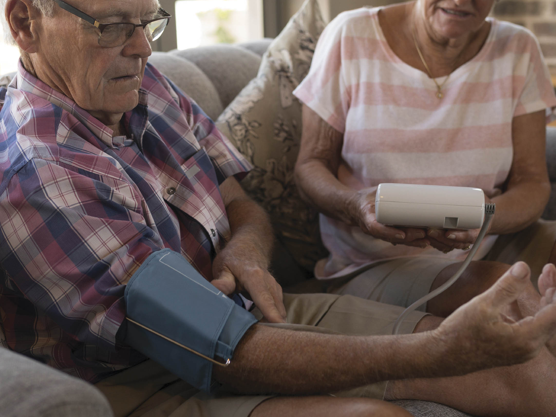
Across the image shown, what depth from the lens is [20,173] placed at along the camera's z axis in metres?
0.86

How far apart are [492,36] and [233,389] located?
3.34 ft

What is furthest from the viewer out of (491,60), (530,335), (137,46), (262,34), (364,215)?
(262,34)

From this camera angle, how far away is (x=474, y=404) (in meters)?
1.04

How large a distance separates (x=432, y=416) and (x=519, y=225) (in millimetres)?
537

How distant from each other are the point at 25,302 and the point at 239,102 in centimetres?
79

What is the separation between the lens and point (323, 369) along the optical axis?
0.85m

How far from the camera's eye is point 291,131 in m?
1.63

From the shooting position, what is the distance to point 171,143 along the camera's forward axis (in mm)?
1167

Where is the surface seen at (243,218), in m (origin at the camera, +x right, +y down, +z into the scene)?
(-0.06, 0.02, 1.24)

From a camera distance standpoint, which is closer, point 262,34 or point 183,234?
point 183,234

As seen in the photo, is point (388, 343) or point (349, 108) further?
point (349, 108)

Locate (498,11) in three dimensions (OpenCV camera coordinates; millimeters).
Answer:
(1279, -1144, 3794)

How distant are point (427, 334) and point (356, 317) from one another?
1.14 feet

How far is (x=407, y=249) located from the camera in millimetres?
1401

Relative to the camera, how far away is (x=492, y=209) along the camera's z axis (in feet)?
3.39

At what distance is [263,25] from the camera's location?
3.41 metres

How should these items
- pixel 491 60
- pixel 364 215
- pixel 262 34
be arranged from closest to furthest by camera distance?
pixel 364 215
pixel 491 60
pixel 262 34

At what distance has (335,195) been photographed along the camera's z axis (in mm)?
1338

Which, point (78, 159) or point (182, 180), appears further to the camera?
point (182, 180)

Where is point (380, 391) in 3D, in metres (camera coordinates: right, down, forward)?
(0.16, 0.28, 1.02)

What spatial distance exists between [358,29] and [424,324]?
0.71 meters
